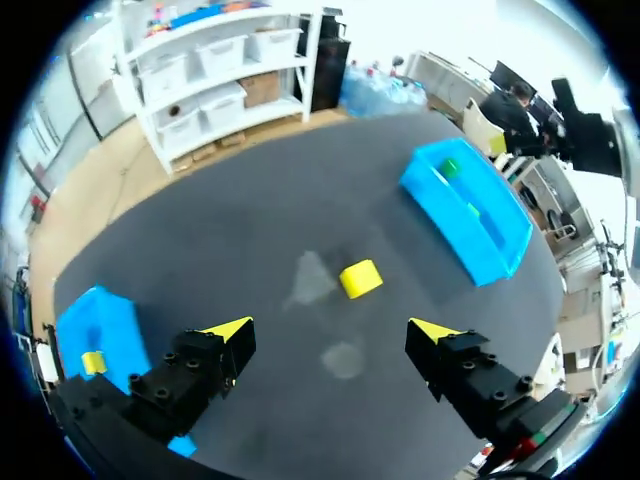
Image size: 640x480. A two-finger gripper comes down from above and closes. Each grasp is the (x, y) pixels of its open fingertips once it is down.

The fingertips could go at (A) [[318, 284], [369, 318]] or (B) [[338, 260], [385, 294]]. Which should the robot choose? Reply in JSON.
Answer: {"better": "B", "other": "slips"}

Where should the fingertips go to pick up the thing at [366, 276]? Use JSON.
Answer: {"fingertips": [[347, 260], [370, 302]]}

